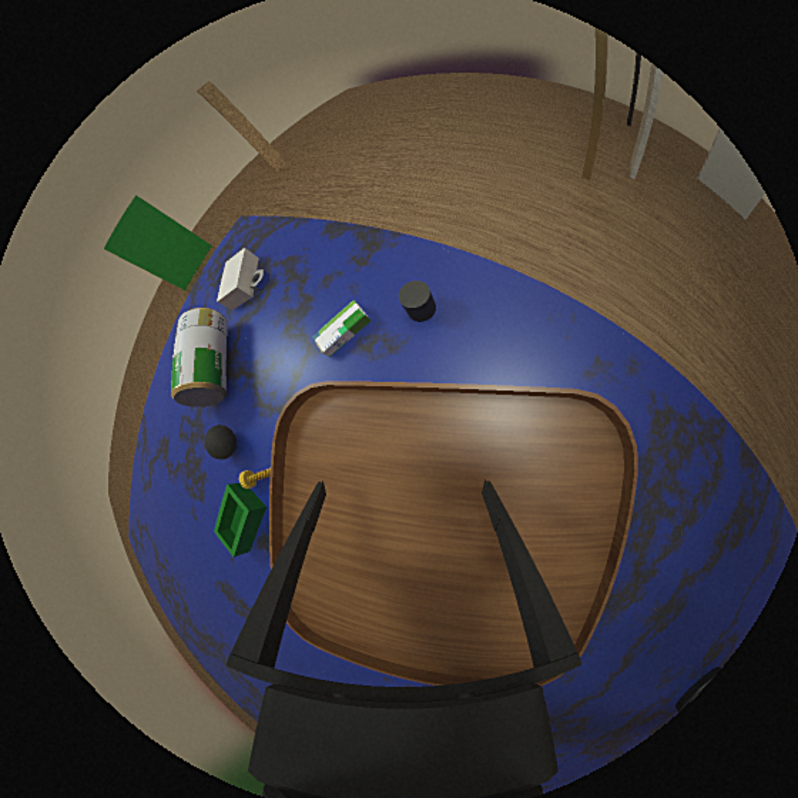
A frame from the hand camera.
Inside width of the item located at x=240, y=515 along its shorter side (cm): 3.0
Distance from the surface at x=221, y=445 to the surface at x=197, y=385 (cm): 7.1
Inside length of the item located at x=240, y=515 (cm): 6.2
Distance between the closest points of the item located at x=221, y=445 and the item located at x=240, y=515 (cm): 3.0
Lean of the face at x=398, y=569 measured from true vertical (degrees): 90
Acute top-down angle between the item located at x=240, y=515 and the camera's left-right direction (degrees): 60
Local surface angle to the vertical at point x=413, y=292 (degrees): 90
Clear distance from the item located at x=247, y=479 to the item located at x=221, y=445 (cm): 2.6
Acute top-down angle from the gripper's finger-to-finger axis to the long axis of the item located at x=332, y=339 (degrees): 35
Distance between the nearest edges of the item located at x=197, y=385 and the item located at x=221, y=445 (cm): 3.7
